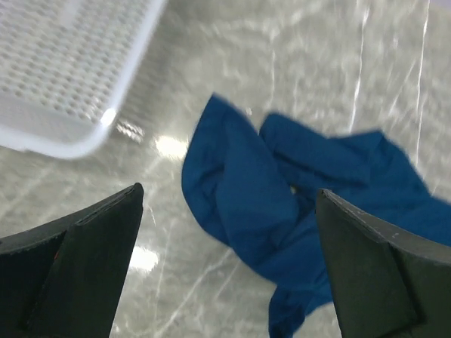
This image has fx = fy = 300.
Q: Would tapping the basket at <76, 32> from the right move it closer to the middle of the image?
A: No.
Q: If the goal is to get the basket at <76, 32> nearer the photo's vertical midline, should I tap its left or right side?
A: Left.
